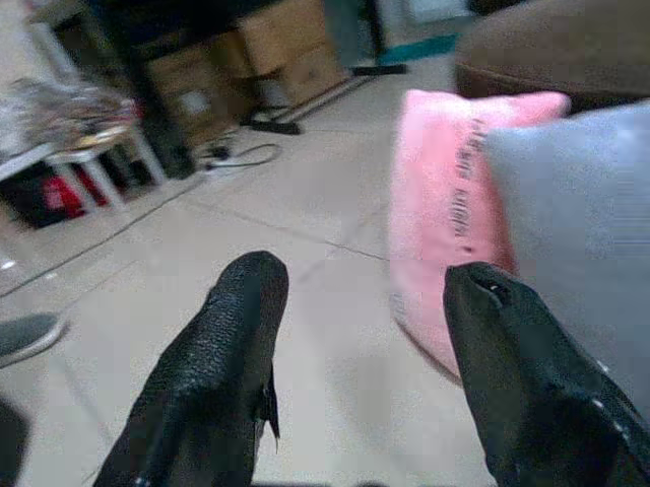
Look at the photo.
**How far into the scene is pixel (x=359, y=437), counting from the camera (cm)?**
57.9

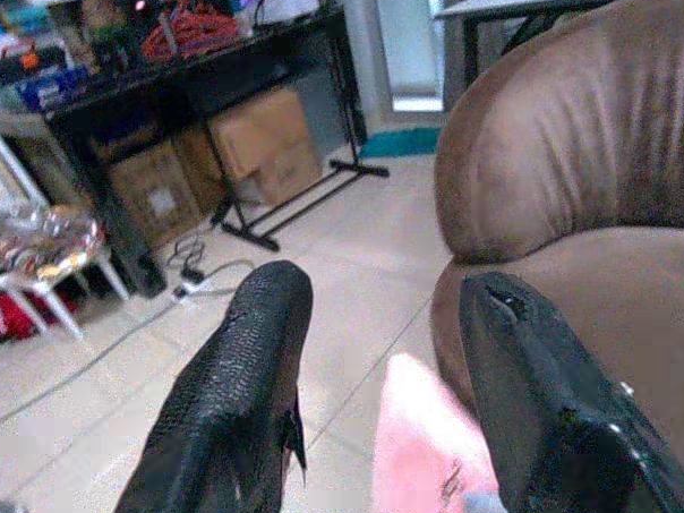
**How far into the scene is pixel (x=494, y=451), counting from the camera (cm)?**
8.1

